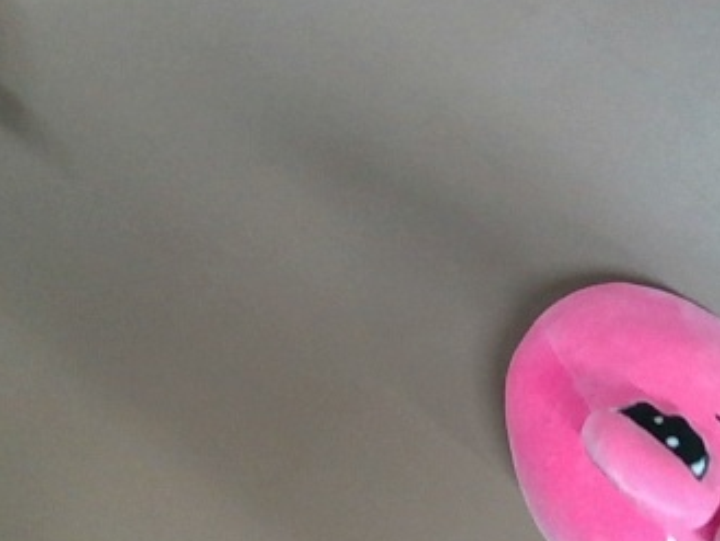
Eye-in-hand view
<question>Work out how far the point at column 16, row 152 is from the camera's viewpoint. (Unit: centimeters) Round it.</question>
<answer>Around 64 centimeters.</answer>
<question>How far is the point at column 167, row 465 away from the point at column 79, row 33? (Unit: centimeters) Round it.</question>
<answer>It comes to 31 centimeters.</answer>
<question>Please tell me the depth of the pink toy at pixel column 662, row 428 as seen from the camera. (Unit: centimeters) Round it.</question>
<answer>34 centimeters or so.</answer>
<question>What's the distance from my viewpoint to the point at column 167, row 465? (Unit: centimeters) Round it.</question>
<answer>Depth: 63 centimeters.</answer>
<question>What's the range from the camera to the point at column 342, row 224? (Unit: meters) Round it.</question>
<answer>About 0.56 meters from the camera.</answer>
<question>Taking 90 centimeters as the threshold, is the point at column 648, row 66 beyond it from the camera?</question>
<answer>no</answer>
